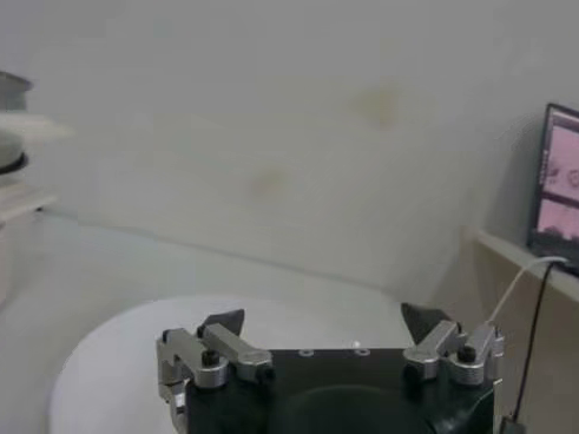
From this vantage point, how far off is pixel (331, 335)?
[A] 271 millimetres
[B] 480 millimetres
-> [B]
Can you tell how far pixel (377, 192) is from the camera?
[A] 201 millimetres
[B] 690 millimetres
[C] 373 millimetres
-> [B]
Is it more than 1200 millimetres from the camera to pixel (308, 236)?
[A] No
[B] Yes
-> [A]
Pixel (487, 229) to pixel (331, 335), how far?
[A] 424 millimetres
[B] 276 millimetres
[C] 180 millimetres
-> [A]
Is the separation between pixel (243, 81) and the camera under 400 millimetres?
[A] No
[B] Yes
-> [A]
Say the depth of pixel (427, 86).
[A] 655 millimetres
[B] 244 millimetres
[C] 400 millimetres
-> [A]
